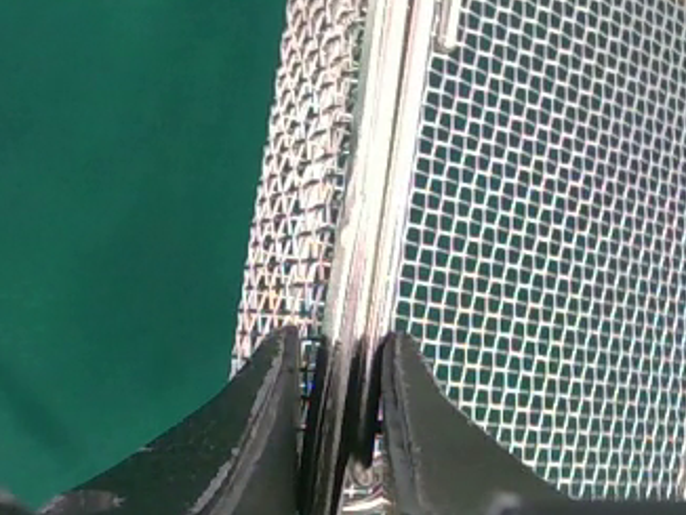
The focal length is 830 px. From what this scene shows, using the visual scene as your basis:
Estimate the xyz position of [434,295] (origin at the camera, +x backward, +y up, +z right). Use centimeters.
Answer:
(-25.3, -1.2, 2.8)

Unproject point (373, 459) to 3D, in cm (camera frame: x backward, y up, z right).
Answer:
(-14.4, -3.5, 0.5)

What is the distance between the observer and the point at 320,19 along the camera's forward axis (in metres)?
0.185

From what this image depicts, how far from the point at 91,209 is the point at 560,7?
16.9cm

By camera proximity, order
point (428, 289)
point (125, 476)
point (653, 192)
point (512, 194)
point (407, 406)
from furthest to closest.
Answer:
point (653, 192)
point (512, 194)
point (428, 289)
point (407, 406)
point (125, 476)

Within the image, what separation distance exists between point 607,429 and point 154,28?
205 mm

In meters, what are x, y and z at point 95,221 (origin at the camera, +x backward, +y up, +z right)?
(-0.270, 0.012, -0.079)

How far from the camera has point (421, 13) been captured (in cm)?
16.0

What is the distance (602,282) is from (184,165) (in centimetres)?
14.9

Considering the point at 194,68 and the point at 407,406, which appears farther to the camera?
the point at 194,68

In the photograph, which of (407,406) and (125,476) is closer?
(125,476)

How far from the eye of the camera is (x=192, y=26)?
0.276 metres

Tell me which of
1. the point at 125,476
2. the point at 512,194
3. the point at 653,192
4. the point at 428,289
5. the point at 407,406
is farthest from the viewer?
the point at 653,192

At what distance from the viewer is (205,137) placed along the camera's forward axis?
0.929 feet

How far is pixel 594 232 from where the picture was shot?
0.285 m

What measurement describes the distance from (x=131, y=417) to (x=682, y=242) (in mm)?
206

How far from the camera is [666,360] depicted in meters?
0.293

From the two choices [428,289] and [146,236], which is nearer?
[428,289]

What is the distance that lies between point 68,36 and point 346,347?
0.538 feet

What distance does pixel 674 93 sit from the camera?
303 millimetres

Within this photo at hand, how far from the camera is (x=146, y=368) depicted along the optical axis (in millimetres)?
284

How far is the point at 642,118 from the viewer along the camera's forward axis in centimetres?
29.6

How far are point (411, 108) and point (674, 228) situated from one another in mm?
180
